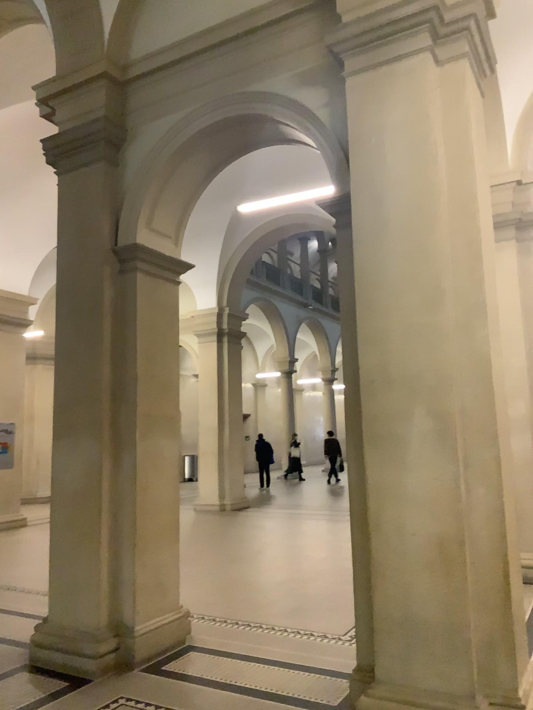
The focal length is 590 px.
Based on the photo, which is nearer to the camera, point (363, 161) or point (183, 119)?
point (363, 161)

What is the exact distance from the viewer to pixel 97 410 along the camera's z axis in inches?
184

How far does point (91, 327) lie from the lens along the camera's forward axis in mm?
4785

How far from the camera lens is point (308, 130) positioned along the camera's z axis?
13.6 ft

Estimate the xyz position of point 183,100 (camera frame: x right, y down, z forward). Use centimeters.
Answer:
(-66, -199, 477)

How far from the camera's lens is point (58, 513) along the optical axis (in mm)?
4668

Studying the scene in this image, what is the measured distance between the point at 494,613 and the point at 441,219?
87.5 inches

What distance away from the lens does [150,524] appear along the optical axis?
182 inches

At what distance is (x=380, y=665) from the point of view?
331cm

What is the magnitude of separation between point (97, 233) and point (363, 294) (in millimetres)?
2422

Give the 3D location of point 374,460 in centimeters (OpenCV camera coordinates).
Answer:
(65, 67, 352)

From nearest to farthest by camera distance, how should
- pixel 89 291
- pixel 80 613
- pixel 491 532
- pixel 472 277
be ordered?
pixel 491 532
pixel 472 277
pixel 80 613
pixel 89 291

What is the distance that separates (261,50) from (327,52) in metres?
0.67

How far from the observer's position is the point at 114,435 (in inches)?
182

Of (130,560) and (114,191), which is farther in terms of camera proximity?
(114,191)

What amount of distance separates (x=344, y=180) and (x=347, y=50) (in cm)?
86

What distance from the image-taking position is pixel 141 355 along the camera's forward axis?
484cm

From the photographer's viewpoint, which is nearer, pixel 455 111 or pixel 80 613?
pixel 455 111

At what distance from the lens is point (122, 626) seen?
4.33m

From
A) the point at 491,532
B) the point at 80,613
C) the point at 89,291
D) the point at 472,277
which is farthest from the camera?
the point at 89,291

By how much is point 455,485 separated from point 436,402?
18.0 inches

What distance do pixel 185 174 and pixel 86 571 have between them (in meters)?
3.24

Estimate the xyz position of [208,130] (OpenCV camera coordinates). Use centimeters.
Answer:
(-45, -170, 463)
